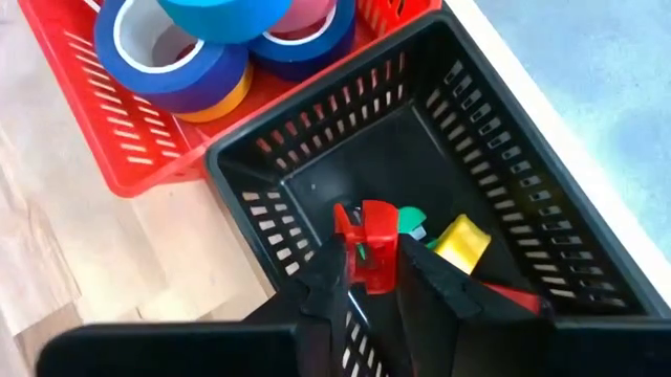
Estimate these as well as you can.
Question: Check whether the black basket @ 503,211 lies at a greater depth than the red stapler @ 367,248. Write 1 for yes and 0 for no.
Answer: 1

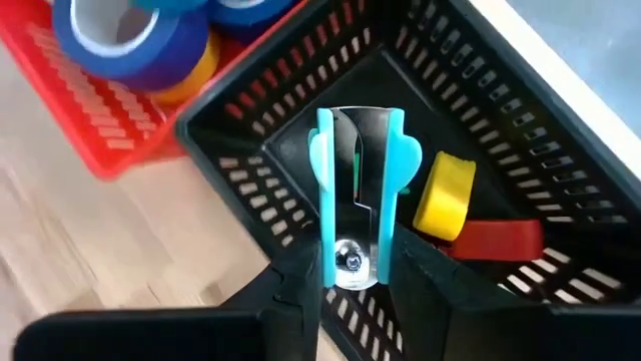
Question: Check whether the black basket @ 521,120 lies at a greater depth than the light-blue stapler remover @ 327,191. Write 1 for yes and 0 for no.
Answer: 1

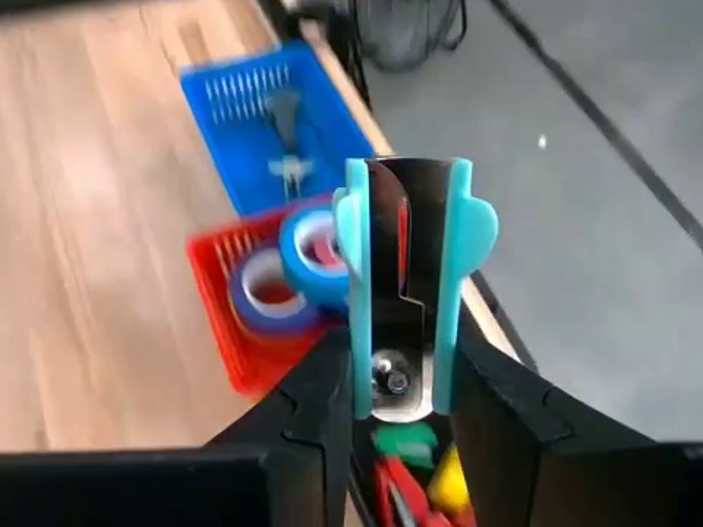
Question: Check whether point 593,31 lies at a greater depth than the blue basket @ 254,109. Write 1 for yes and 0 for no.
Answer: 1

